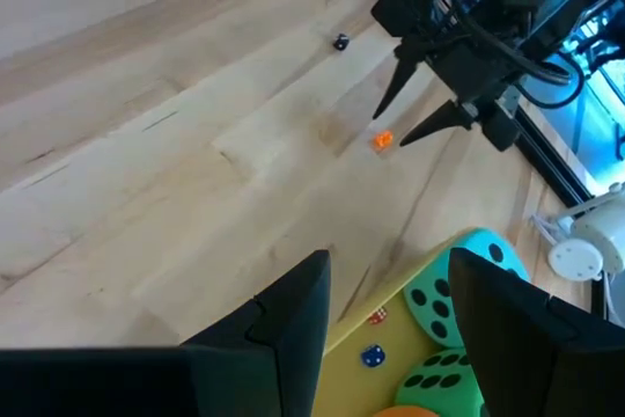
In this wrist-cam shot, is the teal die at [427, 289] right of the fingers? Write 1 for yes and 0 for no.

1

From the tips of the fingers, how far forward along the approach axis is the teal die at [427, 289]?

Roughly 18.9 cm ahead of the tips.

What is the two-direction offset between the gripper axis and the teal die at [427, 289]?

The gripper should go 4.7 cm to the right and 12.6 cm down.

